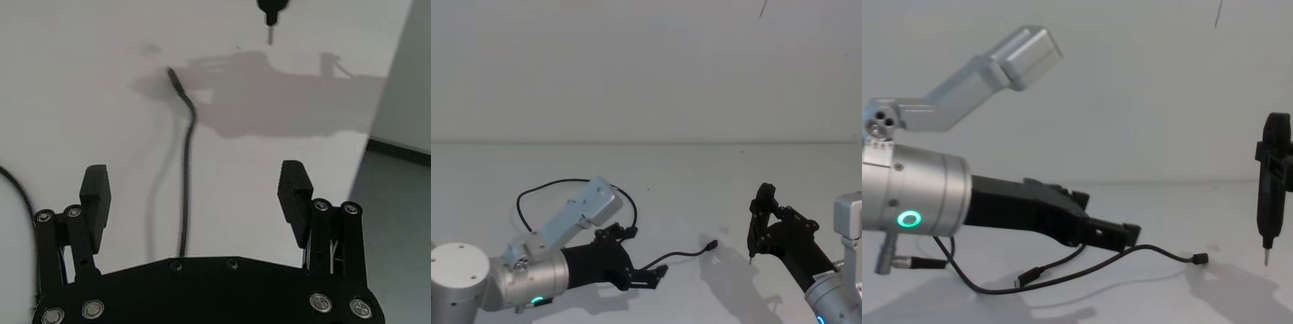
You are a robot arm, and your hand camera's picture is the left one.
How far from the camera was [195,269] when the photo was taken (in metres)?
0.111

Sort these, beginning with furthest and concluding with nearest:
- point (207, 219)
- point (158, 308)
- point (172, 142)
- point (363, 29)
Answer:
point (363, 29), point (172, 142), point (207, 219), point (158, 308)

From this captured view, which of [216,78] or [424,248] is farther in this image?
[424,248]

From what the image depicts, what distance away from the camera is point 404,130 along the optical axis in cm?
112.0

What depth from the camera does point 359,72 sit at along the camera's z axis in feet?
1.132

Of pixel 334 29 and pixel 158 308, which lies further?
pixel 334 29

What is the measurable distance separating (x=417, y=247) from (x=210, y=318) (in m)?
1.146

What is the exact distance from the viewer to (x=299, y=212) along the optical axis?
0.155 metres

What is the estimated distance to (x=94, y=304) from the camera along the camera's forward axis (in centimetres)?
10.0

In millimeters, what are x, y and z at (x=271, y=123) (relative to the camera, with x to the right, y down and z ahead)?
(44, -31, 312)

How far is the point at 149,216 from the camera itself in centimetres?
26.6

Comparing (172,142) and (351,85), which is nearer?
(172,142)

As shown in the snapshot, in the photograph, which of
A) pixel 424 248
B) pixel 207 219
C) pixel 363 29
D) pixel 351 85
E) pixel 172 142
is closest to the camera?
pixel 207 219

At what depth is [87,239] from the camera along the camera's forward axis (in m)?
0.135

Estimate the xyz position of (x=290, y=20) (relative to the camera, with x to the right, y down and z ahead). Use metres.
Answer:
(0.074, -0.141, 0.387)

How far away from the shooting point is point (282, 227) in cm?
26.2

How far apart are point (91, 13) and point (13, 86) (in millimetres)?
121

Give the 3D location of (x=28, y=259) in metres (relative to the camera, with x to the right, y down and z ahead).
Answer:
(-0.125, 0.066, 0.248)

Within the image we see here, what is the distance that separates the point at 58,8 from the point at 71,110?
16.2 centimetres

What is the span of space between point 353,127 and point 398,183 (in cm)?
99.1

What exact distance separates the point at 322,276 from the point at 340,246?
33mm

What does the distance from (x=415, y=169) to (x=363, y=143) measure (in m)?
1.041

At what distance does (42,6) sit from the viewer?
1.354 ft
